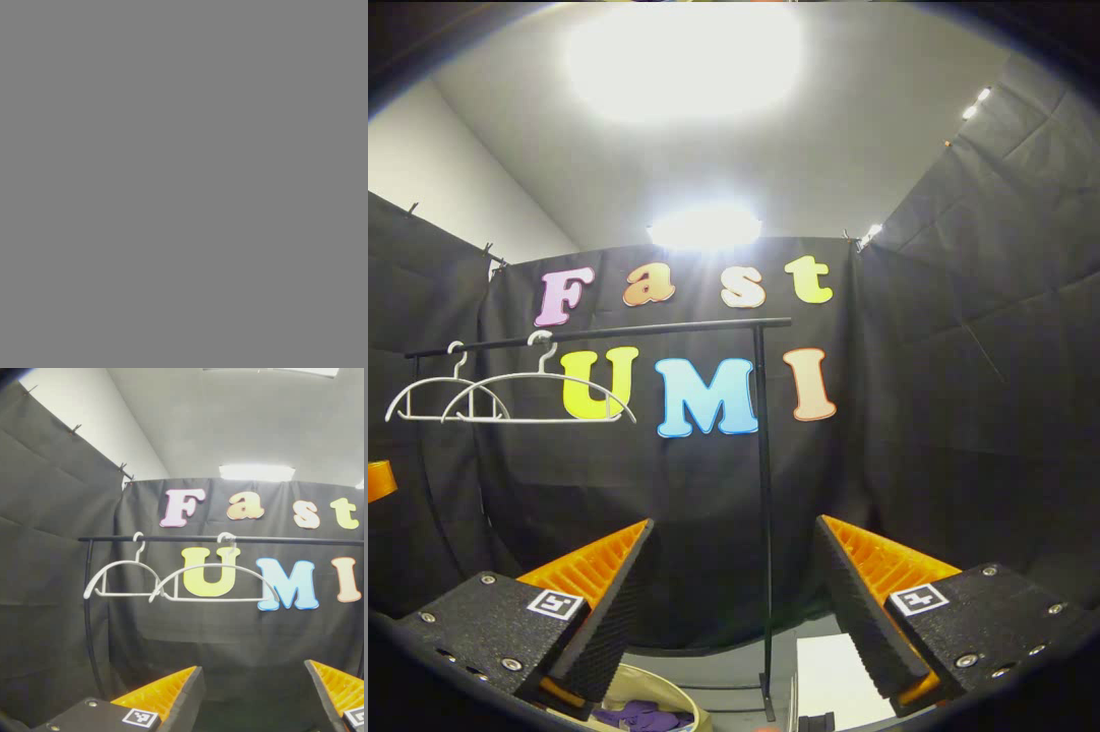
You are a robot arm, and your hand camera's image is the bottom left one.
1. Camera distance of point (342, 677) (centimetres)? Roughly is fine.
roughly 10 cm
2. Camera distance of the black rail @ (257, 540) (centimetres)? Roughly is fine.
roughly 57 cm
3. Camera distance of point (242, 430) (centimetres)? Roughly is fine.
roughly 236 cm
4. Camera distance of point (235, 526) (centimetres)? Roughly is fine.
roughly 131 cm
5. Camera distance of point (310, 543) (centimetres)? Roughly is fine.
roughly 53 cm
6. Camera distance of point (276, 714) (centimetres)? Roughly is fine.
roughly 72 cm
